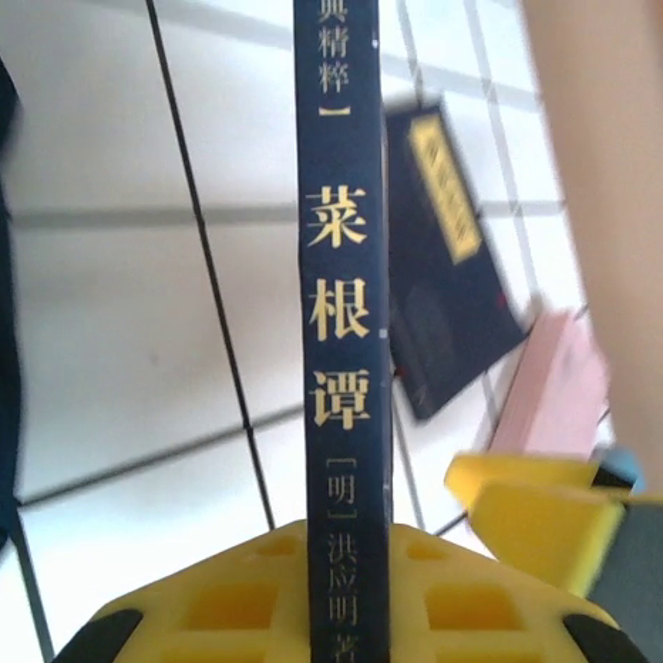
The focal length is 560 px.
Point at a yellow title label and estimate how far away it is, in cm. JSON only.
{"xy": [426, 135], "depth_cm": 37.5}
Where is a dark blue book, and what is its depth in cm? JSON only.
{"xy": [337, 56], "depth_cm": 5.8}
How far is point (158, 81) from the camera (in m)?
0.254
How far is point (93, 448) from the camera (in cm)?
21.3
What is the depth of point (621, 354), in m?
0.558
